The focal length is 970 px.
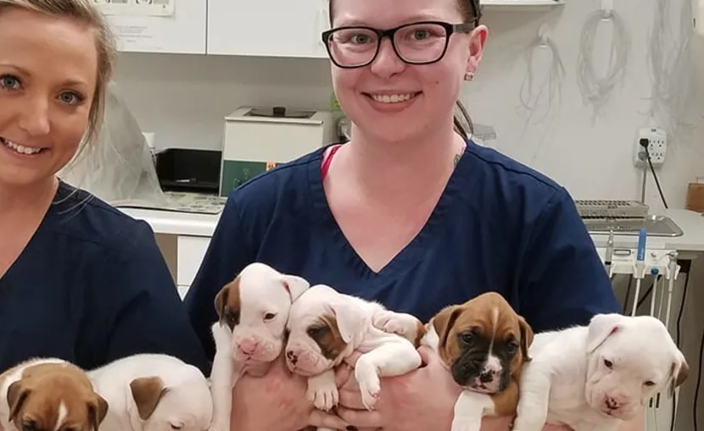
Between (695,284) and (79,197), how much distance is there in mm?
2736

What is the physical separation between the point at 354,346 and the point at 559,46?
95.6 inches

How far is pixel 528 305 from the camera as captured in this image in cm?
128

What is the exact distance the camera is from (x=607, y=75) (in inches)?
134

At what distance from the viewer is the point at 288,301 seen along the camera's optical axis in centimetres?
117

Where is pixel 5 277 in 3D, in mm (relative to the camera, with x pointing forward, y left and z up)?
(1185, 435, -77)

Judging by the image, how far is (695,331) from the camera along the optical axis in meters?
3.55

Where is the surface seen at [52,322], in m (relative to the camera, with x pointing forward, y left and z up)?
(1.19, 0.38, -0.13)

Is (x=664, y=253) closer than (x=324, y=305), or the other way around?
(x=324, y=305)

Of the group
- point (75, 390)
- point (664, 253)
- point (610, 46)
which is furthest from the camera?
point (610, 46)

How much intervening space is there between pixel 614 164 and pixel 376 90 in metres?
2.43

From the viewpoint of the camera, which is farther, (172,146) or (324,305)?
(172,146)

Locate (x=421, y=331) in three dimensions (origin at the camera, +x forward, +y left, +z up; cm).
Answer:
(122, -9, -14)

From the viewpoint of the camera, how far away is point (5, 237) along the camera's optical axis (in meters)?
1.21

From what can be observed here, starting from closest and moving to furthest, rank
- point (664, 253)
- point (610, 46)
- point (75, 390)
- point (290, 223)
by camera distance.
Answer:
point (75, 390)
point (290, 223)
point (664, 253)
point (610, 46)

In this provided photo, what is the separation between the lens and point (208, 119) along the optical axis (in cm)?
352

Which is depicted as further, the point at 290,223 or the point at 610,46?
the point at 610,46

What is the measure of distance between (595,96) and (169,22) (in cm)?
146

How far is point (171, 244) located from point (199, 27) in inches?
27.7

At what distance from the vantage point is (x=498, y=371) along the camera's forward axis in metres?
1.12

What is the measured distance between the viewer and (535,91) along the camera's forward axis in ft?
11.3

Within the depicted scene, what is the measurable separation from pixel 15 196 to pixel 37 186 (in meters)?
0.03

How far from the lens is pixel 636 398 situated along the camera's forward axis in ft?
3.64
